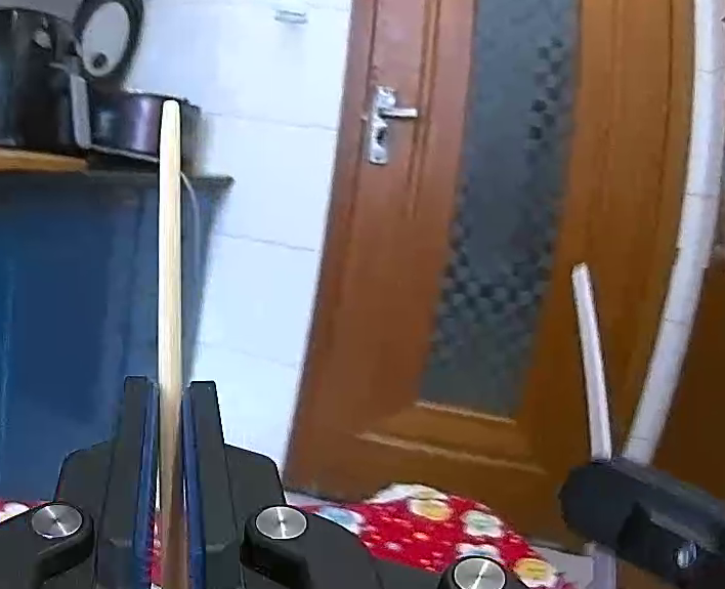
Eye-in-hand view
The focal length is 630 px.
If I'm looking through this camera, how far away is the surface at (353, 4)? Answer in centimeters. 141.5 cm
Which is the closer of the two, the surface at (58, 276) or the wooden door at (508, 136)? the surface at (58, 276)
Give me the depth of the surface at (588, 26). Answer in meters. 1.358 m
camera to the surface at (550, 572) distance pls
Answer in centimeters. 44.1 cm
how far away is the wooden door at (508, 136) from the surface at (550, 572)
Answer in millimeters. 1152 mm
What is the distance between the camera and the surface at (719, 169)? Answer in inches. 51.3 in
